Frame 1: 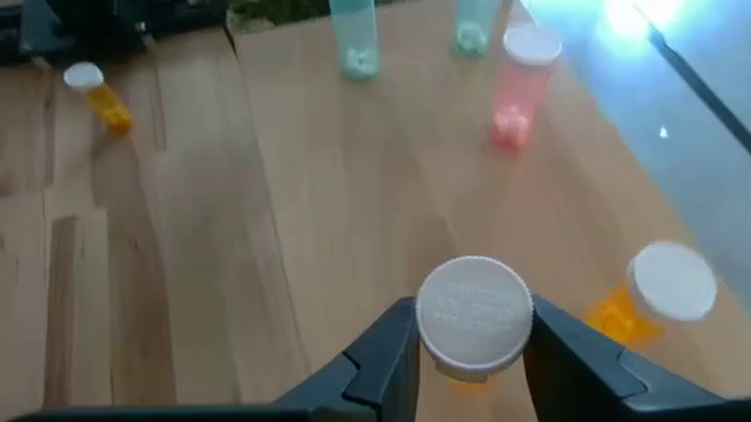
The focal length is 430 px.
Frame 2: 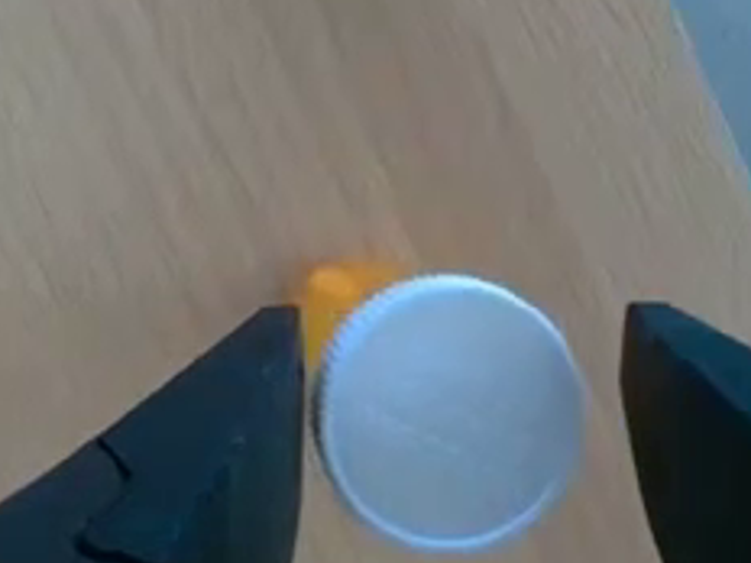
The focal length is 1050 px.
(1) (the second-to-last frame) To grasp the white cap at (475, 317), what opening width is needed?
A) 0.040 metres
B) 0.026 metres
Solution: B
